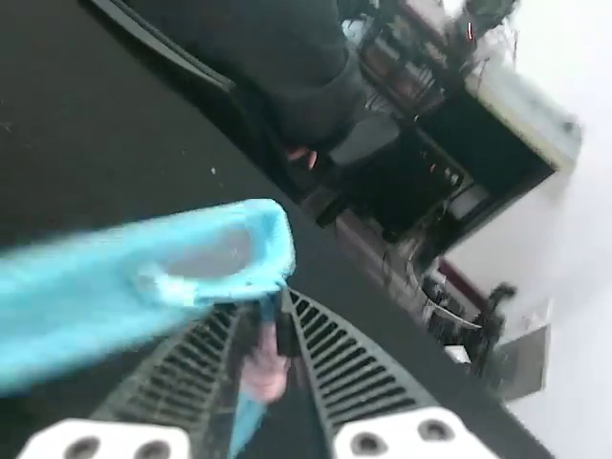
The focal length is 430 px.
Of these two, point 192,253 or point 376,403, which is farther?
point 192,253

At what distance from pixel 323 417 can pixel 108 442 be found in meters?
0.036

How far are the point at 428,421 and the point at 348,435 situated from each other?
0.015 metres

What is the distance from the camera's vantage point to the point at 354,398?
0.085 metres

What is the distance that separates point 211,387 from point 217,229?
0.070 metres

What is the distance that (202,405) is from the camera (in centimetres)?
8.4

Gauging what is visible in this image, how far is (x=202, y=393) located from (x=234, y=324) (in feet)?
0.083

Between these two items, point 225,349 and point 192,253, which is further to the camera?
point 192,253

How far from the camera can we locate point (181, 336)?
101mm

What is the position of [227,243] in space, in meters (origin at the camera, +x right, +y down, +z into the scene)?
(-0.031, 0.005, 0.152)

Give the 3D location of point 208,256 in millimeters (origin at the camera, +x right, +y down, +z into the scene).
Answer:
(-36, 9, 149)

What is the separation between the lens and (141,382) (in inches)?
3.42

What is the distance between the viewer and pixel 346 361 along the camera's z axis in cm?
9.5

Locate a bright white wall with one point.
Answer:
(584, 287)

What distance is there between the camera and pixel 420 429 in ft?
0.247

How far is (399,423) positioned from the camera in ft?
0.247

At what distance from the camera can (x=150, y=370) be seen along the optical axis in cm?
9.0
